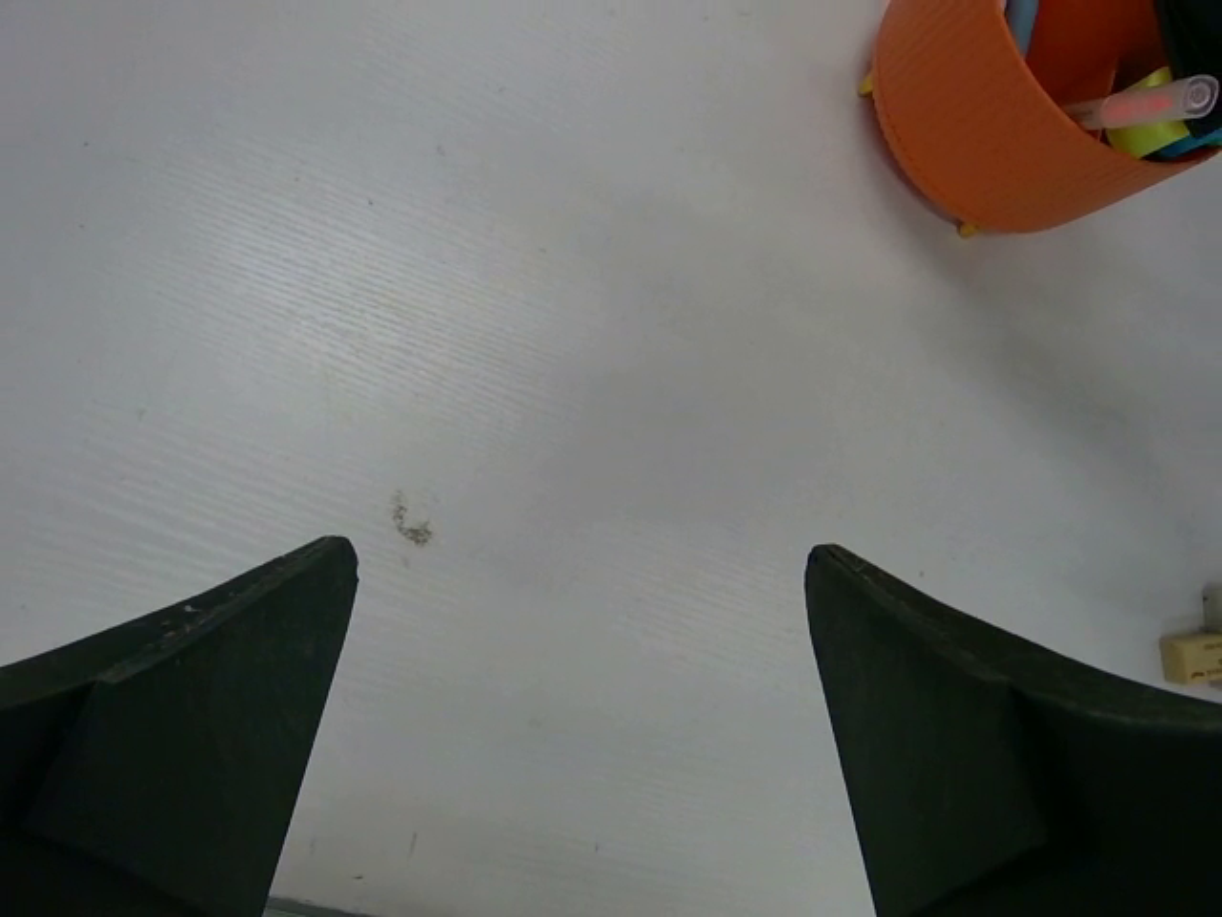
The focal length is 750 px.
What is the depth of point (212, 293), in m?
0.280
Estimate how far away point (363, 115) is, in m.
0.304
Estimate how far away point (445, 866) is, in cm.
27.9
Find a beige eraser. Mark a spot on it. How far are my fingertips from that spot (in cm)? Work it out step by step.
Where the fingertips would meet: at (575, 555), depth ≈ 14.9 cm
Beige eraser: at (1194, 654), depth ≈ 38.0 cm
Ahead = object depth - fingertip depth = 38.0 - 14.9 = 23.1 cm
Right of the fingertips ≈ 31.0 cm
Down from the fingertips ≈ 7.8 cm
Distance = sqrt(ahead^2 + right^2 + down^2) = sqrt(23.1^2 + 31.0^2 + 7.8^2) = 39.4 cm
